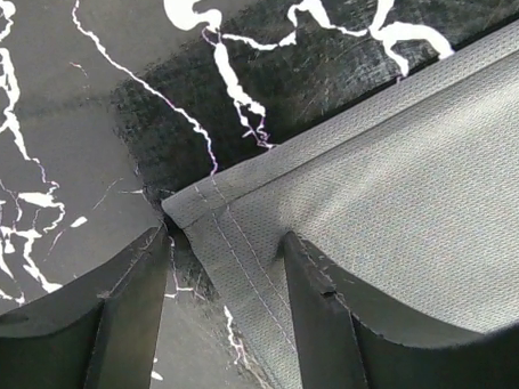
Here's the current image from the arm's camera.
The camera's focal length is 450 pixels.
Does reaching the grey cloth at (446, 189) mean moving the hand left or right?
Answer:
right
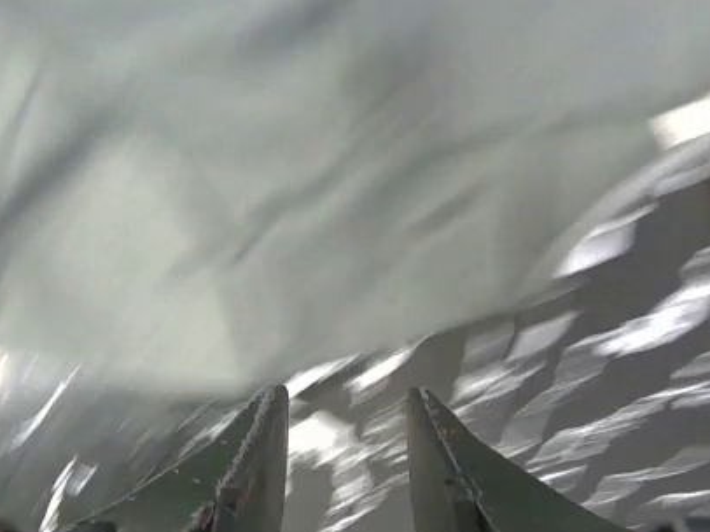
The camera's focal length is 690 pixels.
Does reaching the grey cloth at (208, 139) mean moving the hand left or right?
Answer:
left
